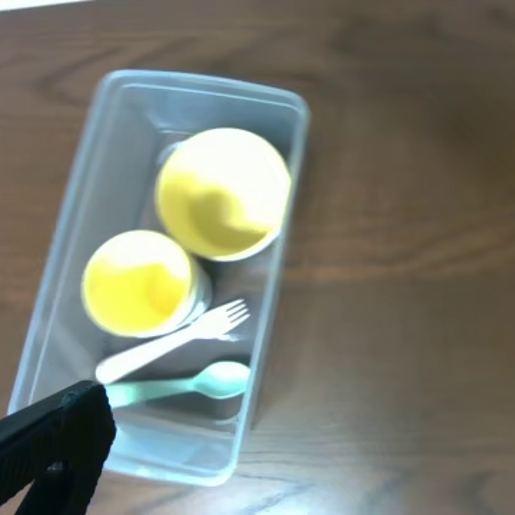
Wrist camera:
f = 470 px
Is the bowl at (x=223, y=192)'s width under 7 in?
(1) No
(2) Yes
2
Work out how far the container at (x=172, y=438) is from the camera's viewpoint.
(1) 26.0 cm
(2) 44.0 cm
2
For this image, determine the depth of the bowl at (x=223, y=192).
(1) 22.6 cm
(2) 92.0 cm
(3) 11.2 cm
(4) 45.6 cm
4
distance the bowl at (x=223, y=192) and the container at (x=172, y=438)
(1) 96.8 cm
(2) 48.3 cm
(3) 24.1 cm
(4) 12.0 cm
3
